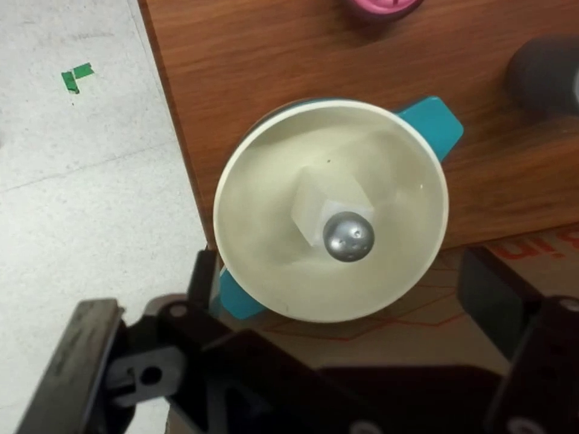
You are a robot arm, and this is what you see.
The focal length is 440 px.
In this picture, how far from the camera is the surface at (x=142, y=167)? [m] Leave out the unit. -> 1.044
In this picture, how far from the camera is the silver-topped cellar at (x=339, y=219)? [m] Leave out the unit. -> 0.221
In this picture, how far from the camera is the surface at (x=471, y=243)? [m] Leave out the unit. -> 0.314
